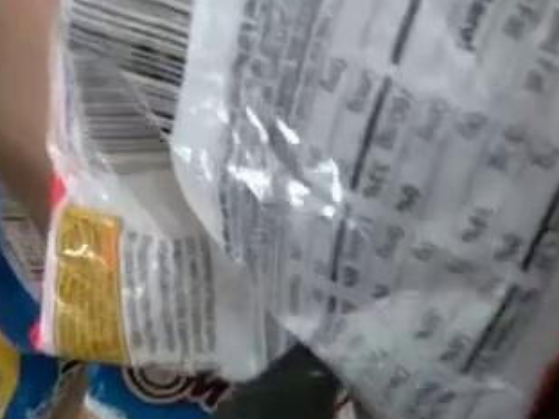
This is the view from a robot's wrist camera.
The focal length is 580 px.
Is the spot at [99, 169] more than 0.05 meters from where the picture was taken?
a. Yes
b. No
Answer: a
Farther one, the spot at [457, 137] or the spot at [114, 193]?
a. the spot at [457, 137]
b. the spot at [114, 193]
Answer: b
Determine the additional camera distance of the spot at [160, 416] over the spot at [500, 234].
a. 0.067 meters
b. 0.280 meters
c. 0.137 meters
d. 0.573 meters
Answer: a
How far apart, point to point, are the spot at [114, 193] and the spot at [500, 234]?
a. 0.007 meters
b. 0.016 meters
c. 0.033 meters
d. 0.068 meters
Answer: d
